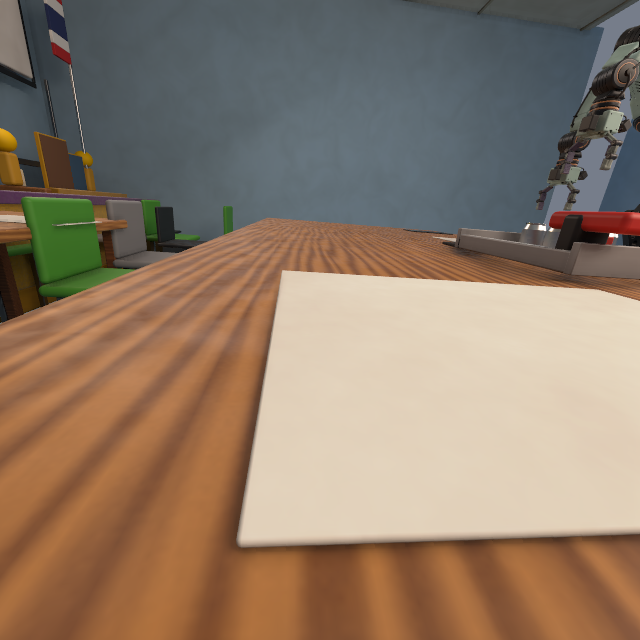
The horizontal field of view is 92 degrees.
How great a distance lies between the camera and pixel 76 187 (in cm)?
344.3

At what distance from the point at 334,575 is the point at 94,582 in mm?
52

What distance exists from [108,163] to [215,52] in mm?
1938

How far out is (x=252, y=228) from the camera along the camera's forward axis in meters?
1.070

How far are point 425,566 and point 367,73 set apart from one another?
197.60 inches

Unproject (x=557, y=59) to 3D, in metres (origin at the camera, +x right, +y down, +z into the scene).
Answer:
(3.122, -3.425, 4.018)

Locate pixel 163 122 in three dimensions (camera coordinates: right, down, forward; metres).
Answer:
(-1.993, -2.515, 3.892)

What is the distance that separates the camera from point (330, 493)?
87 mm

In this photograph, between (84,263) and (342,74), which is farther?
(342,74)

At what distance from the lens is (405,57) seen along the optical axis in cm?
387.1

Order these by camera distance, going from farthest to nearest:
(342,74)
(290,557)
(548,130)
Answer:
1. (548,130)
2. (342,74)
3. (290,557)

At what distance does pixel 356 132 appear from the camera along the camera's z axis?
411.2 cm

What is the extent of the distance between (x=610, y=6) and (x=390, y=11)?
2.479 meters

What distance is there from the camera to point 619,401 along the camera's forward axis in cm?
14.8

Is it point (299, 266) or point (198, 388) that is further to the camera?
point (299, 266)

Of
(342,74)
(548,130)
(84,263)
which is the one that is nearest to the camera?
(84,263)

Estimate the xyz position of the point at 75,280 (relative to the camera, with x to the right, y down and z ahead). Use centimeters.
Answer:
(-108.9, -17.6, 136.1)

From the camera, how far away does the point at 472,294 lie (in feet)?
1.129

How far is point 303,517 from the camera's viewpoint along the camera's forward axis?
0.080 m

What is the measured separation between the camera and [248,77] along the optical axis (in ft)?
12.486

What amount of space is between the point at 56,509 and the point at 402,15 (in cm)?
534.4

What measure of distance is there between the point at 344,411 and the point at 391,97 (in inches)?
195.57

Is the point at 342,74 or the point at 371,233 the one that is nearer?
the point at 371,233
